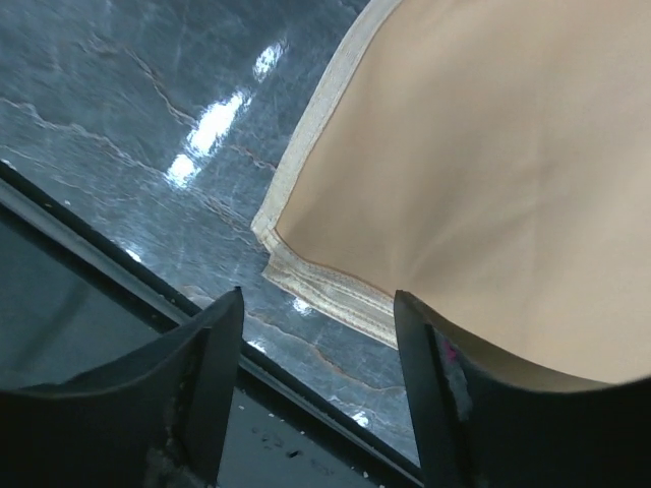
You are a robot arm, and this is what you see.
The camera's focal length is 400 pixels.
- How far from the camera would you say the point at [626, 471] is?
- 4.1 cm.
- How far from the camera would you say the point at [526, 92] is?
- 13.2 cm.
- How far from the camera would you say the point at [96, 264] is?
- 17.4 cm.
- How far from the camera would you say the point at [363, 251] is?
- 15.9 cm.
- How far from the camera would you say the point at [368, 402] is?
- 18.7 cm.
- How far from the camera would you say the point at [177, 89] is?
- 14.2 cm.
